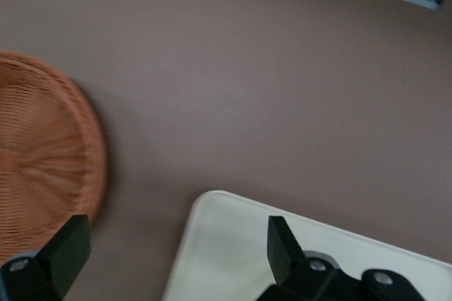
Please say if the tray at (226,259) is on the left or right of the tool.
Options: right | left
right
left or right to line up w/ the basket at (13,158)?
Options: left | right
left
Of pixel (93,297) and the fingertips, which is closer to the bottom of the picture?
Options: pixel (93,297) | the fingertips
pixel (93,297)
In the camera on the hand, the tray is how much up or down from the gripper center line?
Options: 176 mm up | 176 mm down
176 mm down
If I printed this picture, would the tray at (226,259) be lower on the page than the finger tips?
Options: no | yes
yes
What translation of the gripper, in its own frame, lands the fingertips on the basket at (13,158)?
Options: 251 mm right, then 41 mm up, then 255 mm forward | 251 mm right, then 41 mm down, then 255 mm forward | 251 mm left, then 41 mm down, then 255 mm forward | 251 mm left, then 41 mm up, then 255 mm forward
251 mm left, then 41 mm down, then 255 mm forward
